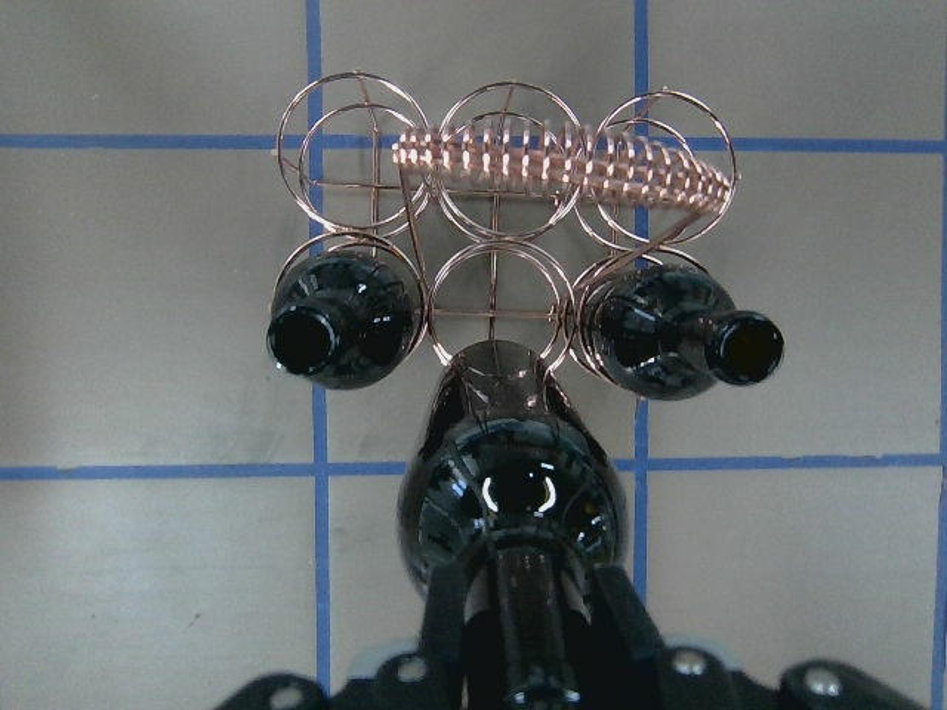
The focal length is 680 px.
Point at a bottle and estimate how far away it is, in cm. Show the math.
Pixel: (666, 332)
Endpoints: (667, 267), (694, 394)
Span in the image = sqrt((694 - 667)^2 + (394 - 267)^2) = 130 px
True span ≈ 6.5 cm
Depth = focal length * true span / span in the image = 680 * 6.5 / 130 = 34.0 cm
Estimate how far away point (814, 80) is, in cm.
50.3
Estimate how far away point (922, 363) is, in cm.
51.9
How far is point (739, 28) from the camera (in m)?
0.498
